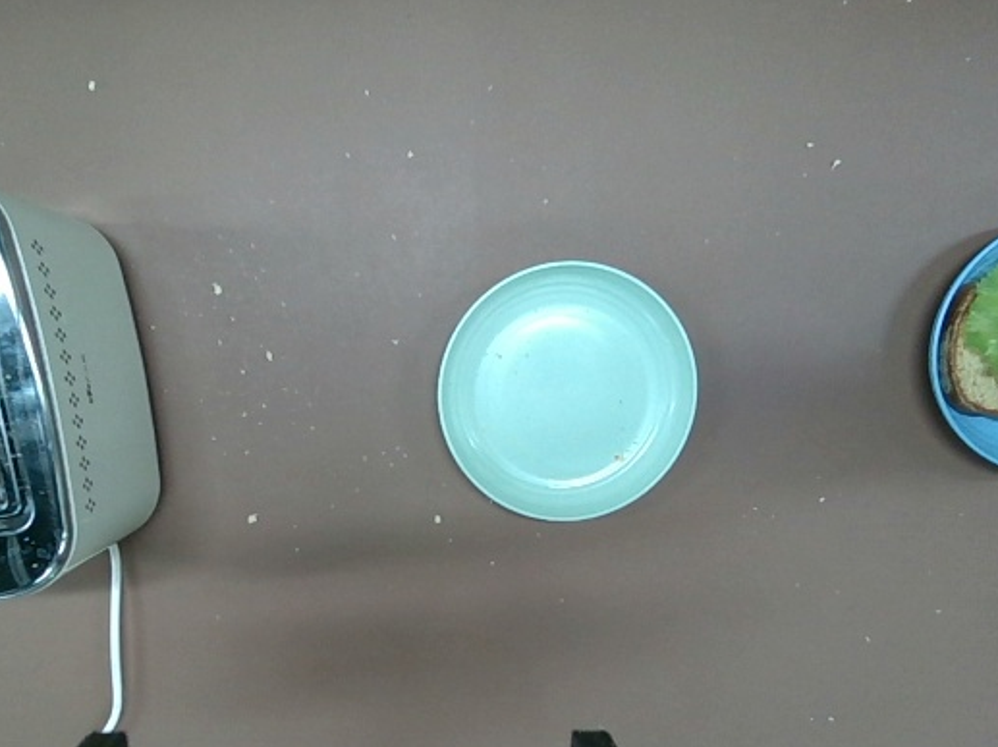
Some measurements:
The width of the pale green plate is 19.9 centimetres.
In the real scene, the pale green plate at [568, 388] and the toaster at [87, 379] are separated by 35.0 centimetres, point to point.
